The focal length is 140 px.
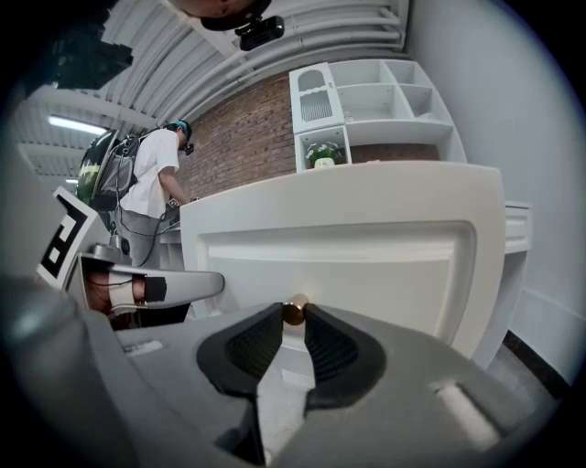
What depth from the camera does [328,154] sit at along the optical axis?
2.309 feet

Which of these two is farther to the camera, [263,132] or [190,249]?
[263,132]

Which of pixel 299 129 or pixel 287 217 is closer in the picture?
pixel 287 217

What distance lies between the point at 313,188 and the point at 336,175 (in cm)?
2.0

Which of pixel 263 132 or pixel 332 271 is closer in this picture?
pixel 332 271

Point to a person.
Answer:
[147,182]

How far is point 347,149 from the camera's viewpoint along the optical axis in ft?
2.055

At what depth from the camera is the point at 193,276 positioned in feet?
0.347

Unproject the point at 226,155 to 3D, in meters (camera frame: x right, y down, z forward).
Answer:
(-0.711, -0.845, 1.278)

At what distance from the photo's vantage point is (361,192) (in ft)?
0.310

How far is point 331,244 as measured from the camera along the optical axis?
0.350ft

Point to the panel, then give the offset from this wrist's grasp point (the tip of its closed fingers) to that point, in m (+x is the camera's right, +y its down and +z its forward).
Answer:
(366,256), offset (0.064, -0.036, -0.007)

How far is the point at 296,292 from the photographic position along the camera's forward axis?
11.2 cm

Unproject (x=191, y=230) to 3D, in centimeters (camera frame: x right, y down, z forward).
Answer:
(-12.8, -0.5, 15.2)

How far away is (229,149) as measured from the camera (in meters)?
1.264

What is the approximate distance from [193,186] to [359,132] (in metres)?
1.850

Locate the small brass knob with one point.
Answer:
[294,313]

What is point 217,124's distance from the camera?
1327 millimetres

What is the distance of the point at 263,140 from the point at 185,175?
129.8 centimetres

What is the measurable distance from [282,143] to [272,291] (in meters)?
1.275
